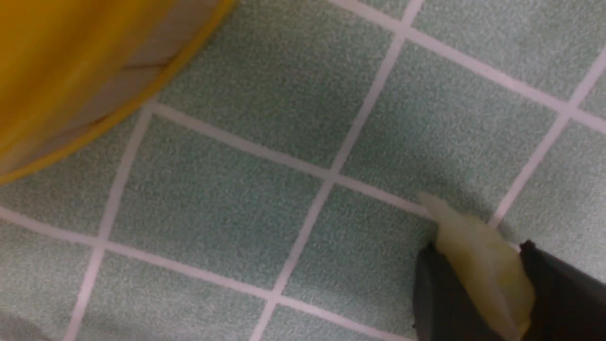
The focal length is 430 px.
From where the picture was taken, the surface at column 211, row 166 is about 11.8cm away.
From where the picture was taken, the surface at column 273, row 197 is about 12.2cm away.
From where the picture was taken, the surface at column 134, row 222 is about 12.0cm away.
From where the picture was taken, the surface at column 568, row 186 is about 12.8cm away.
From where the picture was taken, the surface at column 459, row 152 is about 12.3cm away.
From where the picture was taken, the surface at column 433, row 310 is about 8.5cm away.
